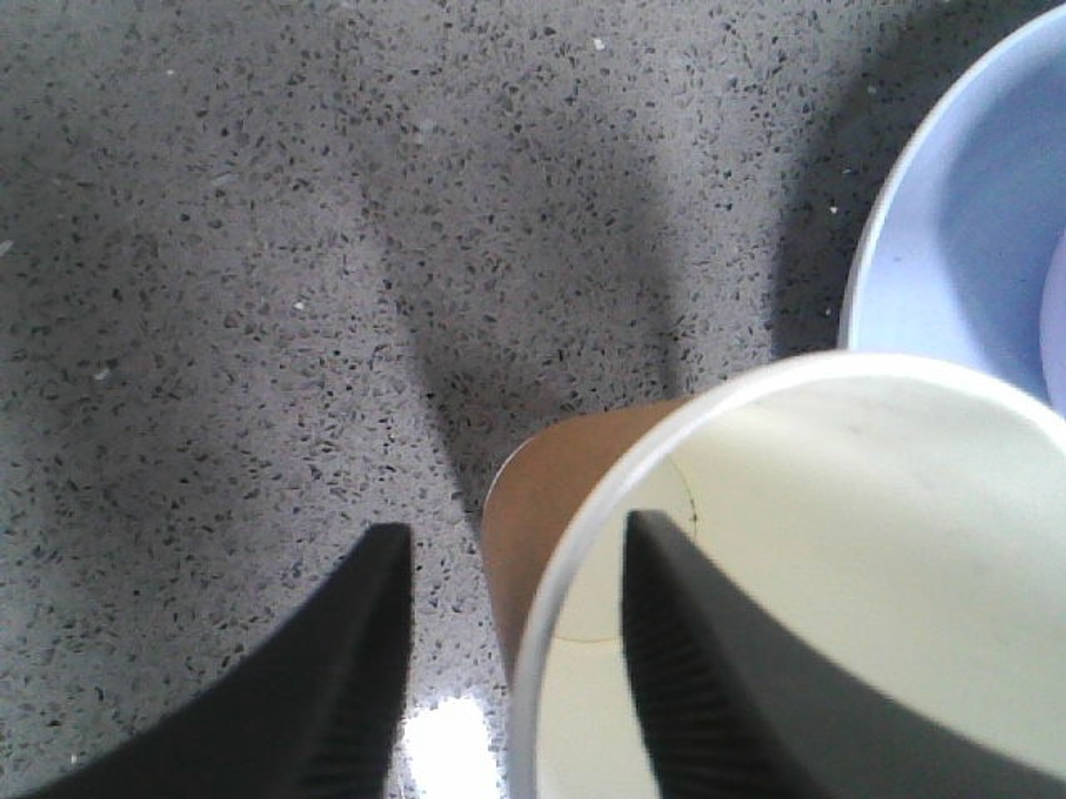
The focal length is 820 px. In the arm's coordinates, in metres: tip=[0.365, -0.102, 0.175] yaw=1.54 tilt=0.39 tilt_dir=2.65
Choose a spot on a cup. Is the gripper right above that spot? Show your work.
Cup: pixel (875, 495)
Spot straight below the gripper: (520, 567)
Error right in the image ~ 0.065 m
Error up in the image ~ 0.006 m
Image right, in the arm's axes = (cos(yaw), sin(yaw)) = (cos(1.54), sin(1.54)) = (0.031, 1.000)
Image up, in the arm's axes = (-sin(yaw), cos(yaw)) = (-1.000, 0.031)
Move = error right * image right + error up * image up = 0.065 * (0.031, 1.000) + 0.006 * (-1.000, 0.031) = (-0.004, 0.065) m
Goal = tip + move = (0.365, -0.102) + (-0.004, 0.065) = (0.361, -0.037) m
Length of the move = sqrt((-0.004)**2 + 0.065**2) = 0.065 m
Lined up (within 0.02 m)? 0.065 >= 0.02, so no
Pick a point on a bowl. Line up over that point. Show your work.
Bowl: pixel (968, 220)
Spot straight below the gripper: (520, 567)
Error right in the image ~ 0.152 m
Error up in the image ~ 0.069 m
Image right, in the arm's axes = (cos(yaw), sin(yaw)) = (cos(1.54), sin(1.54)) = (0.031, 1.000)
Image up, in the arm's axes = (-sin(yaw), cos(yaw)) = (-1.000, 0.031)
Move = error right * image right + error up * image up = 0.152 * (0.031, 1.000) + 0.069 * (-1.000, 0.031) = (-0.064, 0.154) m
Goal = tip + move = (0.365, -0.102) + (-0.064, 0.154) = (0.301, 0.052) m
Length of the move = sqrt((-0.064)**2 + 0.154**2) = 0.167 m
Lined up before the move (within 0.02 m)? 0.167 >= 0.02, so no
